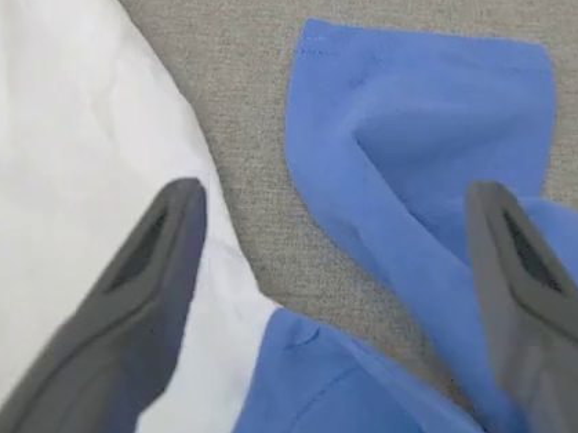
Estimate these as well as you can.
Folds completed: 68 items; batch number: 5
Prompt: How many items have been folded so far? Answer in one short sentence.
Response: So far, 68 items have been folded.

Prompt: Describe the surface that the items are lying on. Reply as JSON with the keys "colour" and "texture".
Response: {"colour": "grey", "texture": "woven, fabric-like"}

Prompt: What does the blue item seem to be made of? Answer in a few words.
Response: Soft woven or knitted fabric

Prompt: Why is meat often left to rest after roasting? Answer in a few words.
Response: So it keeps its juices

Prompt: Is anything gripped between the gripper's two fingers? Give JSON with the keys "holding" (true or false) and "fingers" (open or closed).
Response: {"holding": false, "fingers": "open"}

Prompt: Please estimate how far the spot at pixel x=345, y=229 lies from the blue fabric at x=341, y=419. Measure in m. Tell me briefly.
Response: roughly 0.057 metres

